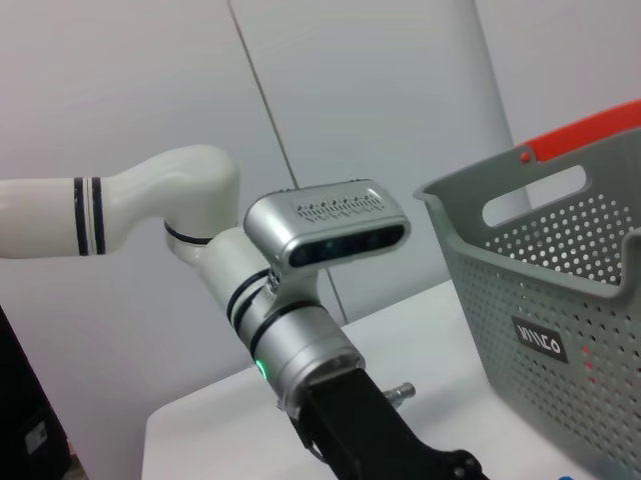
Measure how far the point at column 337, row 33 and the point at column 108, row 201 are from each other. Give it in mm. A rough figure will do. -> 400 millimeters
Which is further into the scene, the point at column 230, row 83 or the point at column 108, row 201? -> the point at column 230, row 83
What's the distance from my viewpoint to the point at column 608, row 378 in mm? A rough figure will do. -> 330 millimeters
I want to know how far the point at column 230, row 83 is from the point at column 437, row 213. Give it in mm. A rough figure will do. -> 382 millimeters
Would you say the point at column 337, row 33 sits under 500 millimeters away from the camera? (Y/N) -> N
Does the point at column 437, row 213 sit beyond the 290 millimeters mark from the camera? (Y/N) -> Y
